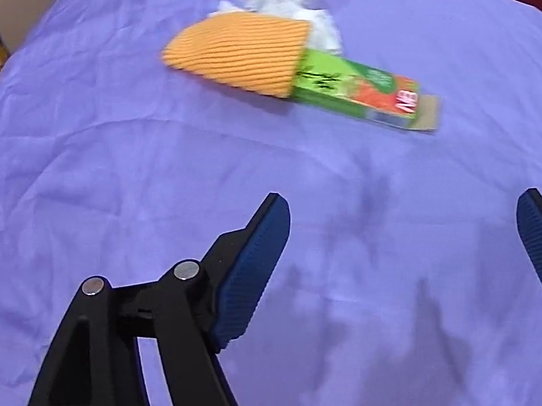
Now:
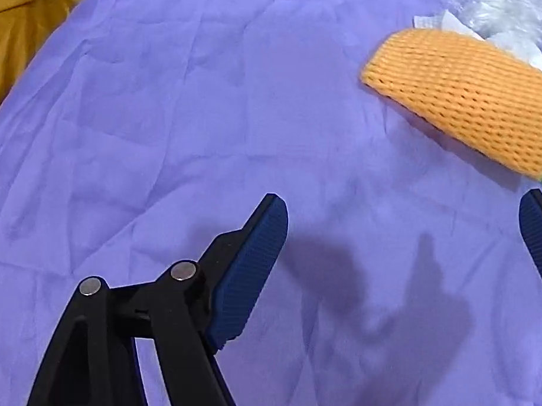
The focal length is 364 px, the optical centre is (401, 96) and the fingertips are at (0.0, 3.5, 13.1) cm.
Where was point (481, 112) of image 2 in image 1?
[232, 58]
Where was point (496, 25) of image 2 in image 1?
out of view
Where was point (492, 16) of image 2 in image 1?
out of view
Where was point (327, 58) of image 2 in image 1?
[148, 57]
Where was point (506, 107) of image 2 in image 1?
[250, 49]
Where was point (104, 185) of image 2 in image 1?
[23, 166]
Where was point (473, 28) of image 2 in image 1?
[244, 7]
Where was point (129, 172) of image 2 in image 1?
[36, 154]
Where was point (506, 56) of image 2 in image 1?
[255, 16]
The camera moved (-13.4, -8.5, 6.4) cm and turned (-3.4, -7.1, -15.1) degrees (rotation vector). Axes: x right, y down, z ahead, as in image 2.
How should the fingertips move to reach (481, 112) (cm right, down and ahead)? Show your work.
Match in image 1: (232, 58)
Lens distortion: too large to triangulate
Depth by eye ≈ 21.4 cm
Right of the camera = (x - centre x) × depth / focal length = (481 - 401) × 21.4 / 364 = 4.7 cm
Down from the camera = (y - centre y) × depth / focal length = (112 - 96) × 21.4 / 364 = 0.9 cm
From the fingertips = (right, down, depth) - fingertips = (4.7, 0.9, 21.4) - (0.0, 3.5, 13.1) = (4.7, -2.6, 8.3) cm
If I closed now, would that point be between the fingertips? no
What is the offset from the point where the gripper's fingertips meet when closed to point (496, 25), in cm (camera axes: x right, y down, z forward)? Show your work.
Match in image 1: out of view, so can't triangulate
Depth by eye ≈ 26.9 cm
Right of the camera ≈ 7.3 cm
Down from the camera ≈ -5.4 cm
From the fingertips = (right, down, depth) - fingertips = (7.3, -5.4, 26.9) - (0.0, 3.5, 13.1) = (7.3, -8.9, 13.8) cm
If I closed now, would that point be between the fingertips? no
